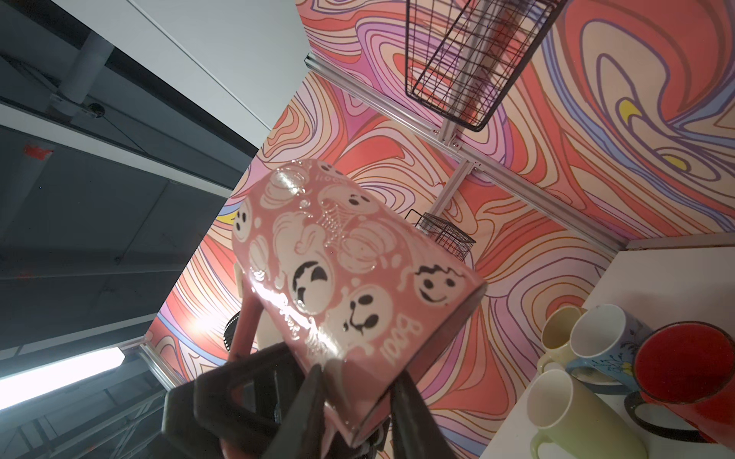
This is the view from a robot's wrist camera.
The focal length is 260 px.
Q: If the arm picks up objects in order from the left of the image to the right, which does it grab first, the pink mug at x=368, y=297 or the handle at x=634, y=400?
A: the pink mug
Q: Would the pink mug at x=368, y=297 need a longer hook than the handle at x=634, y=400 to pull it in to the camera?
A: no
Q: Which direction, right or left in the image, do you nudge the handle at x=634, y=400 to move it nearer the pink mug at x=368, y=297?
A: left
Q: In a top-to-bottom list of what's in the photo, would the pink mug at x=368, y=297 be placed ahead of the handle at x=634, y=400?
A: yes
